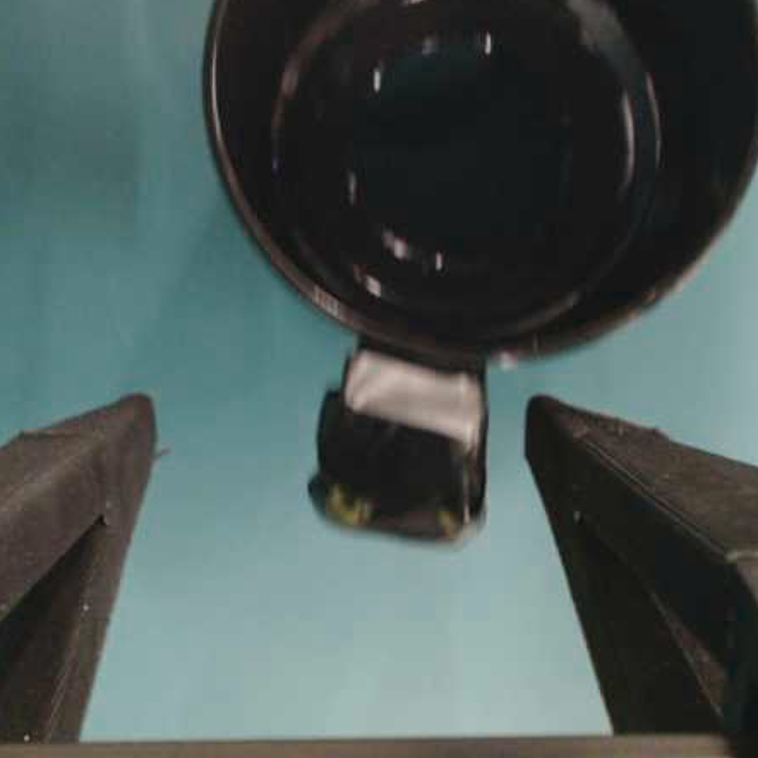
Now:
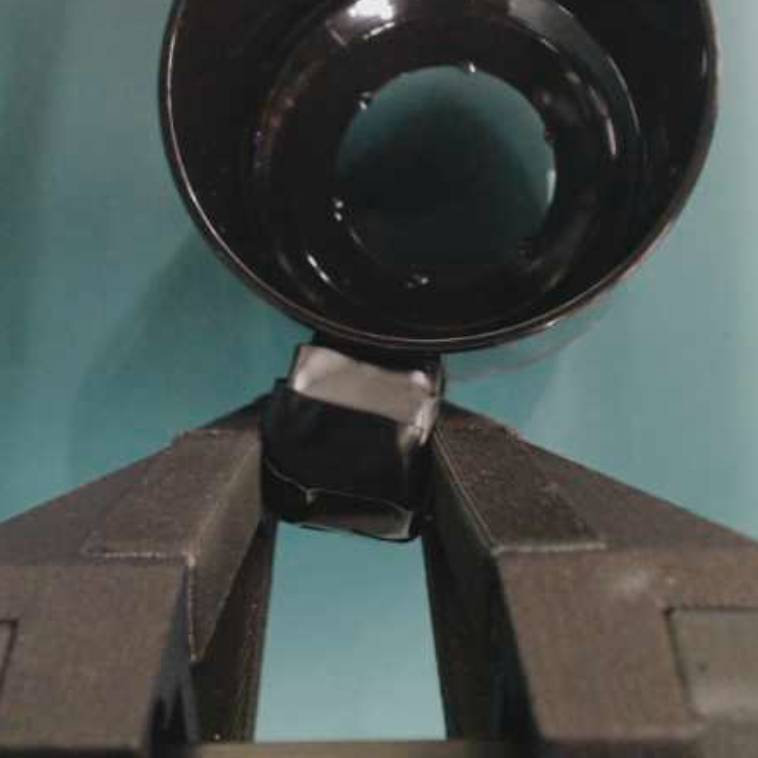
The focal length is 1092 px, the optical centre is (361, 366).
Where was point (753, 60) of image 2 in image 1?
out of view
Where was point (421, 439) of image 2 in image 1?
moved
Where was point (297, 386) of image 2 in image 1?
moved
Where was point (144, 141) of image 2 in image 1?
out of view
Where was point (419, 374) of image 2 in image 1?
moved
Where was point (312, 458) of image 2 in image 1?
moved
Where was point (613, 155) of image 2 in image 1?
moved
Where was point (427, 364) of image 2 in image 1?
moved
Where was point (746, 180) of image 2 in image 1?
out of view
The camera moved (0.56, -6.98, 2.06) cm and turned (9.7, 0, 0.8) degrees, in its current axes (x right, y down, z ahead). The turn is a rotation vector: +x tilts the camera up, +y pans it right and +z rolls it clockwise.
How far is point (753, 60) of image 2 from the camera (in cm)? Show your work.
Same point in image 1: out of view, so can't triangulate
Depth by eye ≈ 20.4 cm
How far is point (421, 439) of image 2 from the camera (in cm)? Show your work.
Same point in image 1: it moved, so can't triangulate
Depth by eye ≈ 11.8 cm
